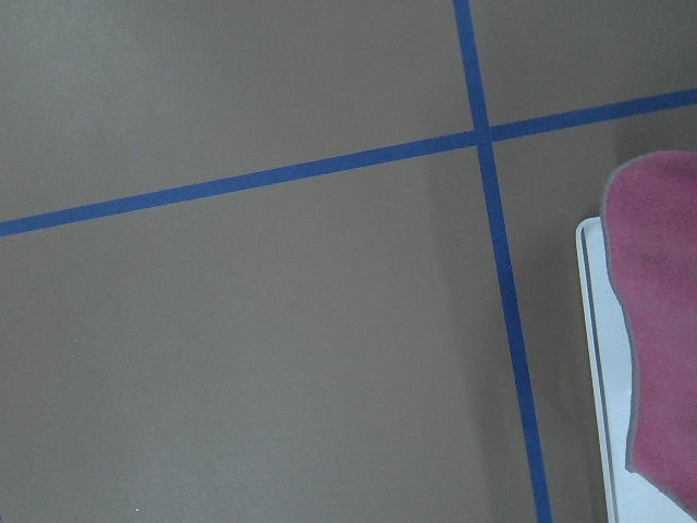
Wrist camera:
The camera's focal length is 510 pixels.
[INFO] the point at (x=432, y=396) camera range: 35.0 cm.
[INFO] camera-to-point at (x=288, y=393) distance: 35.8 cm.
[INFO] the point at (x=32, y=84) camera range: 35.6 cm.
[INFO] lens-to-point at (x=23, y=312) distance: 36.9 cm.
[INFO] Euclidean the point at (x=521, y=369)–the point at (x=295, y=351): 15.5 cm.
[INFO] camera-to-point at (x=521, y=369) distance: 34.4 cm.
[INFO] the point at (x=459, y=194) distance to camera: 33.9 cm.
